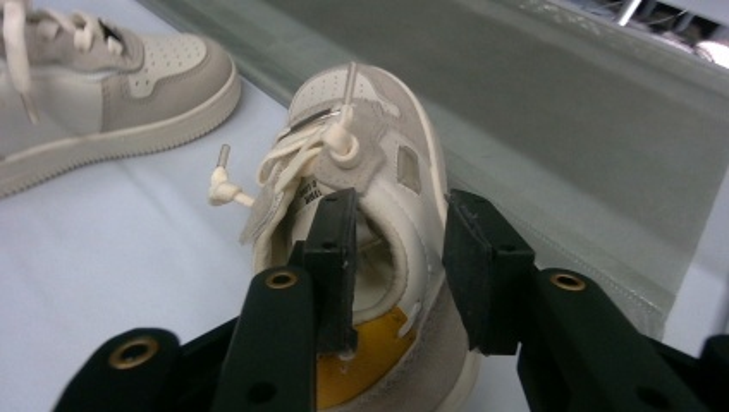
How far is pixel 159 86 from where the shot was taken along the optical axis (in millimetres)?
189

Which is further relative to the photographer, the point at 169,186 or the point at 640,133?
the point at 640,133

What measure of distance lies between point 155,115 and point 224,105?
3.8cm

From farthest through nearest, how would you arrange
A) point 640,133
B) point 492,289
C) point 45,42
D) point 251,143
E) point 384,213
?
point 640,133
point 251,143
point 45,42
point 384,213
point 492,289

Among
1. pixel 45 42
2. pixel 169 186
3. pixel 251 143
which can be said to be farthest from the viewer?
pixel 251 143

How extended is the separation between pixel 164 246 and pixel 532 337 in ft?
0.534

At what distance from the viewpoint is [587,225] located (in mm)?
194

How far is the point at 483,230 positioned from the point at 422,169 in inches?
2.22

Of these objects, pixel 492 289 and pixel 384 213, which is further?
pixel 384 213

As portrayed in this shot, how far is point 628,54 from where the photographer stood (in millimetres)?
300

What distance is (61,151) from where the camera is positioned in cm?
18.3

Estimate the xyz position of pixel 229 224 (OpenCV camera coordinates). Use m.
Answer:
(-0.066, 0.009, 0.184)

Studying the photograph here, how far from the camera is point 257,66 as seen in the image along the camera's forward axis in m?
0.255

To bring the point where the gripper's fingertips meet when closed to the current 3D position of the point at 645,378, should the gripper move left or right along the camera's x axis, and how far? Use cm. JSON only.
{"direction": "right", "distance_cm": 2.8}

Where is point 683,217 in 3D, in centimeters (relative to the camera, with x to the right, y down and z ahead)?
(17.4, 0.6, 20.2)

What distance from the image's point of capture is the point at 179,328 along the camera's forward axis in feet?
0.498

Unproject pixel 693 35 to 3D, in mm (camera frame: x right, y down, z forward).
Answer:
(1364, -706, 1539)

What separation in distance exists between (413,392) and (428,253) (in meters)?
0.041

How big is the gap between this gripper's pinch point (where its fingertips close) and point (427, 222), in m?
0.011

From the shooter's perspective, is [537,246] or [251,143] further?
[251,143]

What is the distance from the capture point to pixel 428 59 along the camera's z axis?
0.277 m

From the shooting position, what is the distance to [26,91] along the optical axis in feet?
0.504

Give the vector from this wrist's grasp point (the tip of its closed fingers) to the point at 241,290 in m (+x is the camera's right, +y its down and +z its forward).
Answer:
(-0.062, 0.031, 0.051)

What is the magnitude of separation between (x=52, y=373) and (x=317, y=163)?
128 millimetres

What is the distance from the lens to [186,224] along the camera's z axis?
7.16 inches

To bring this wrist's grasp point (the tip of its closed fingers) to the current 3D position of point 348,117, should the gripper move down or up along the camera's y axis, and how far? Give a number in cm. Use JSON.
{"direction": "up", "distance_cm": 3.7}

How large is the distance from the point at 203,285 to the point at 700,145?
306 mm
